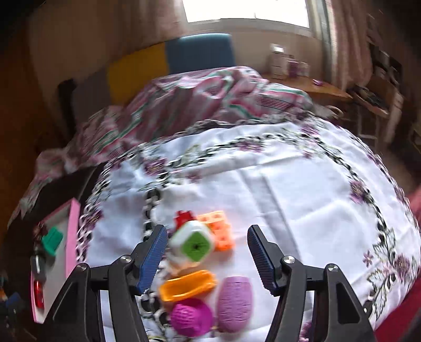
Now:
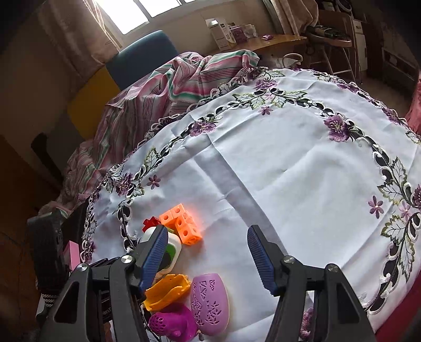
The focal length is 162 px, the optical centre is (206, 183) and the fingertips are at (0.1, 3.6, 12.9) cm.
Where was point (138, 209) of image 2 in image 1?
[171, 197]
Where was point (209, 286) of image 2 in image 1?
[241, 288]
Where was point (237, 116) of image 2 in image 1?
[283, 149]
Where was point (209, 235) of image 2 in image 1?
[243, 245]
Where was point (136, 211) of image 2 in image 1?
[169, 198]
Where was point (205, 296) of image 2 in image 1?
[237, 295]
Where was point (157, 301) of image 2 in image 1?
[183, 293]
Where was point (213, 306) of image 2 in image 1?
[242, 305]
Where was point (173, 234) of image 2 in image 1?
[207, 235]
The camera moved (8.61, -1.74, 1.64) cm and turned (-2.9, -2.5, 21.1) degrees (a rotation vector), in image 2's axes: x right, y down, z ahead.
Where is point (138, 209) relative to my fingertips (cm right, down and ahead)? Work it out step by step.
In image 1: (171, 197)
Lens distortion: too large to triangulate
Estimated depth ~ 28.0 cm
Right of the camera ~ -12.8 cm
Down from the camera ~ 4.7 cm
From the fingertips = (right, down, depth) - fingertips = (-12.8, 4.7, 28.0) - (0.1, 3.6, 12.9) = (-12.9, 1.1, 15.1) cm
Between the fingers? no
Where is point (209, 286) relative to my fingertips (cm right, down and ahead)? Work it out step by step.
In image 1: (241, 288)
Lens distortion: too large to triangulate
Estimated depth ~ 14.3 cm
Right of the camera ~ 0.2 cm
Down from the camera ~ 10.7 cm
From the fingertips = (right, down, depth) - fingertips = (0.2, 10.7, 14.3) - (0.1, 3.6, 12.9) = (0.1, 7.1, 1.4) cm
Between the fingers? no
